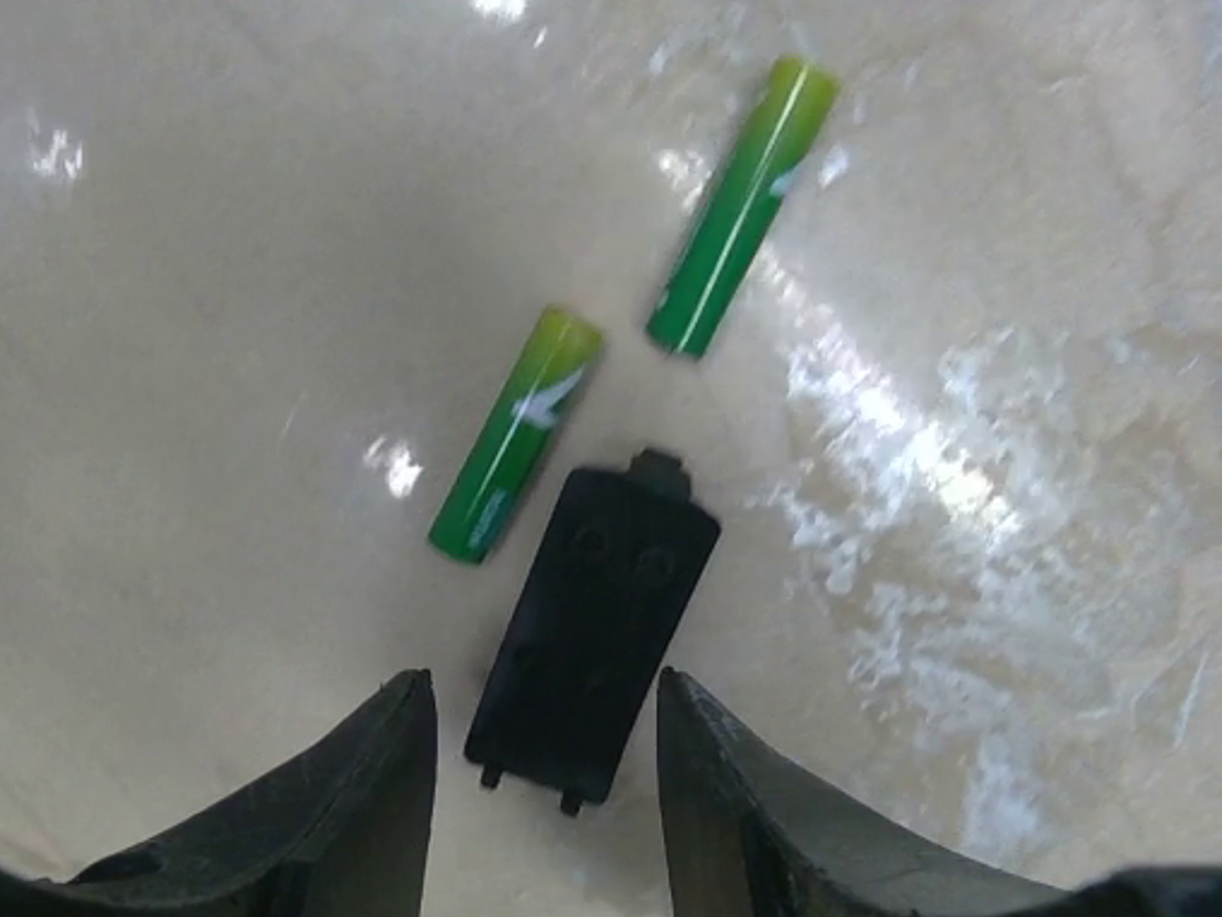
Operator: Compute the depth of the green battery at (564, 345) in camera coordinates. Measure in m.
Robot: I'd estimate 0.143 meters.
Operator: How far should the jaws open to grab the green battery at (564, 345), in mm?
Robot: 10 millimeters or so.
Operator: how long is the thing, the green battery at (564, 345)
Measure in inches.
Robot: Looks like 1.7 inches.
